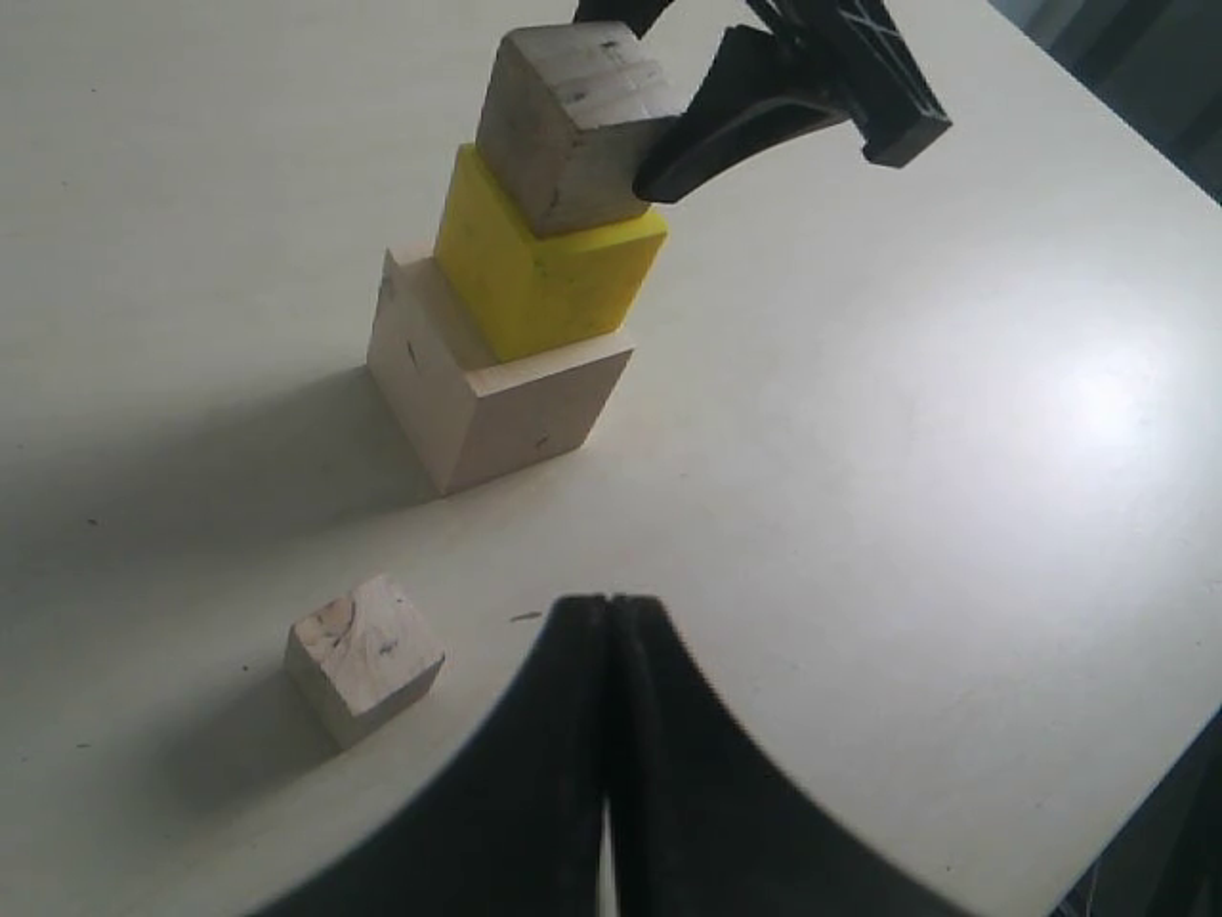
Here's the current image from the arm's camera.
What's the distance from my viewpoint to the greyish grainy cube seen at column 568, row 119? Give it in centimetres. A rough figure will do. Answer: about 29 centimetres
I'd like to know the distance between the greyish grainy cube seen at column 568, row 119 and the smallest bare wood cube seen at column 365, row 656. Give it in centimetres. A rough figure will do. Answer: about 19 centimetres
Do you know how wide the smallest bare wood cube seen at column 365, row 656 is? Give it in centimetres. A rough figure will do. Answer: about 5 centimetres
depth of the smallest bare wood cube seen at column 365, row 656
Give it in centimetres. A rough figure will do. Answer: about 33 centimetres
